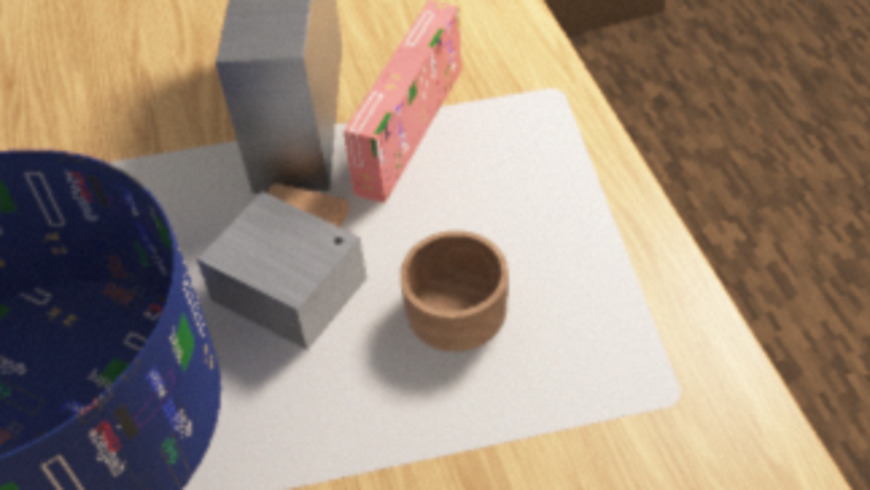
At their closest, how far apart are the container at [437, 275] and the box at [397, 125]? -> 6.5cm.
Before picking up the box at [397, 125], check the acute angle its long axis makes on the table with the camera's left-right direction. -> 68°.
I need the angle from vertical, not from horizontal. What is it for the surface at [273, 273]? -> 90°.
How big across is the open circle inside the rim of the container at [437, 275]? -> 5.4cm.
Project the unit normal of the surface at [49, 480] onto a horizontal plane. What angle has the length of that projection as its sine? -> 90°.
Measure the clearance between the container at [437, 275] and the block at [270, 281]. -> 2.9cm.
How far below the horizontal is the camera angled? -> 51°.
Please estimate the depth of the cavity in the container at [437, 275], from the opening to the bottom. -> 3.2cm.
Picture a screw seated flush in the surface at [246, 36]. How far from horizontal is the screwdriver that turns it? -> 90°.
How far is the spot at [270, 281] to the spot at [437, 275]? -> 10.0cm.
